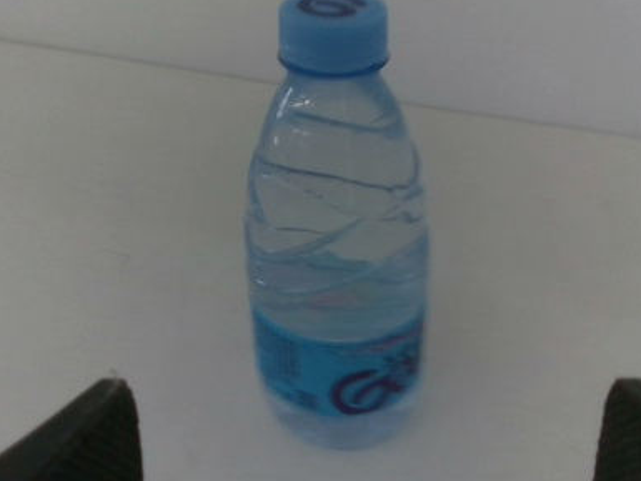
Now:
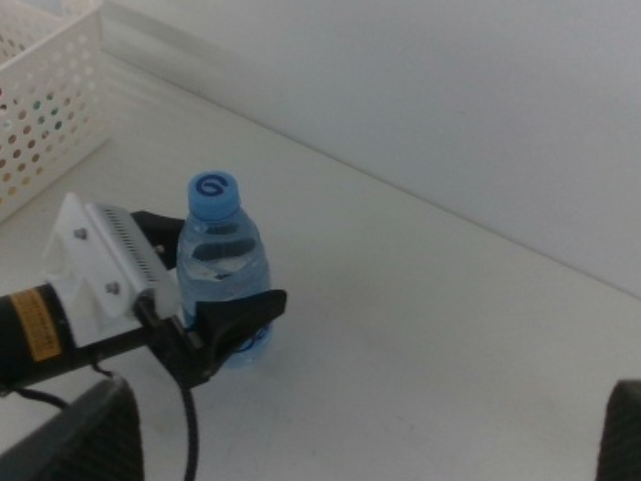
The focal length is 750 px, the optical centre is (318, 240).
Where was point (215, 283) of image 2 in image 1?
moved
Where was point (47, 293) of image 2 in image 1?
moved
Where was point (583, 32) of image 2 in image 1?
out of view
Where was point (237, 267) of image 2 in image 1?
moved
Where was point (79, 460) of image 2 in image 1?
on the gripper
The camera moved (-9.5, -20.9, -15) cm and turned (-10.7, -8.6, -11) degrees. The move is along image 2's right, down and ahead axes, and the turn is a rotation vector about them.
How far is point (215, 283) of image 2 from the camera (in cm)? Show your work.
Same point in image 1: it moved, so can't triangulate
Estimated depth ≈ 49.1 cm
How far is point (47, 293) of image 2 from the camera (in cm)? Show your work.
Same point in image 1: it moved, so can't triangulate
Estimated depth ≈ 44.3 cm
